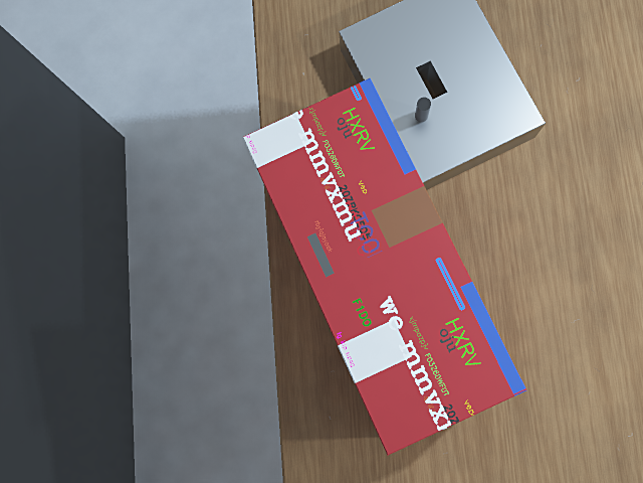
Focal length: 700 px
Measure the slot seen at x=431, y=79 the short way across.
1.4 cm
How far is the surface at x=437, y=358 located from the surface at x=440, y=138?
20.1 cm
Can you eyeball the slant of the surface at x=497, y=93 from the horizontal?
0°
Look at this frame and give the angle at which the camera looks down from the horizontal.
80°
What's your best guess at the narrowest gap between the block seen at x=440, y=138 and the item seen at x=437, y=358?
0.8 cm
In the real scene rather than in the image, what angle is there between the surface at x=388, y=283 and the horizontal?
0°
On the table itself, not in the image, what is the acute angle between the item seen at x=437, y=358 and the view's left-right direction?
65°
